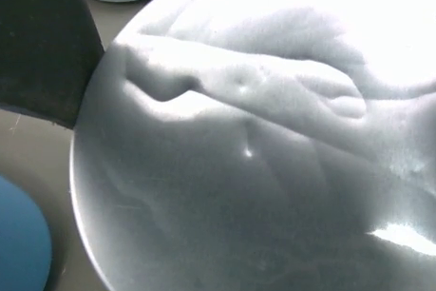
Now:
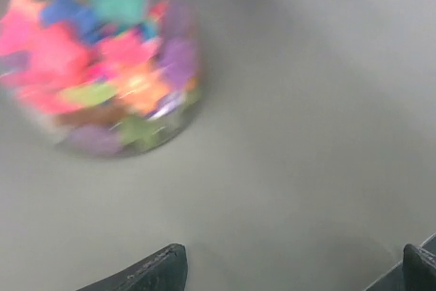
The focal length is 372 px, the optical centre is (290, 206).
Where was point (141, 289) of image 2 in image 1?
on the gripper
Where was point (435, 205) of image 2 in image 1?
out of view
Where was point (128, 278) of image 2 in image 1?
on the gripper
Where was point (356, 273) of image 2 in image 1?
out of view
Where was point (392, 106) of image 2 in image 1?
out of view
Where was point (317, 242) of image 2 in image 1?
out of view
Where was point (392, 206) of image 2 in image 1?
out of view
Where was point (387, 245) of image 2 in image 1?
out of view
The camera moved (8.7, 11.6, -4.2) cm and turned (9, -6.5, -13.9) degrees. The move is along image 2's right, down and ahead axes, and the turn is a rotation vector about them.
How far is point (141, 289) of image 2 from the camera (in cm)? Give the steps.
Match in image 1: it moves with the camera, so can't triangulate
Depth by eye ≈ 10.6 cm
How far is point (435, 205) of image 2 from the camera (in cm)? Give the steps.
Match in image 1: out of view, so can't triangulate
Depth by eye ≈ 15.1 cm
